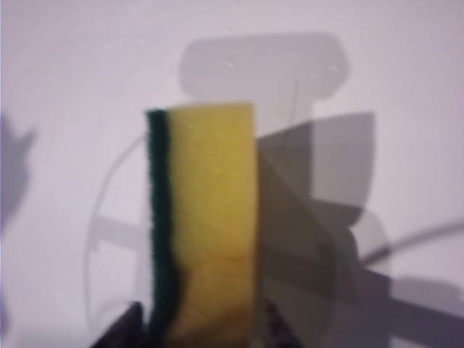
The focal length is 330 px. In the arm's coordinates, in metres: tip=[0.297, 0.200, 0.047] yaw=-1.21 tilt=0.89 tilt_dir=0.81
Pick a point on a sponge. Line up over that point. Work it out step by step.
Sponge: at (206, 218)
Spot straight below the gripper: (205, 301)
Gap right in the picture ≈ 0.006 m
Gap up in the picture ≈ 0.022 m
Picture right, in the arm's axes = (cos(yaw), sin(yaw)) = (cos(-1.21), sin(-1.21)) = (0.353, -0.936)
Picture up, in the arm's axes = (-sin(yaw), cos(yaw)) = (0.936, 0.353)
Move = gap right · picture right + gap up · picture up = 0.006 · (0.353, -0.936) + 0.022 · (0.936, 0.353) = (0.023, 0.002) m
Target = tip + move = (0.297, 0.200) + (0.023, 0.002) = (0.320, 0.202) m
Distance to move = √(0.023² + 0.002²) = 0.023 m
Lined up before moving (within 0.02 m)? 0.023 ≥ 0.02, so no
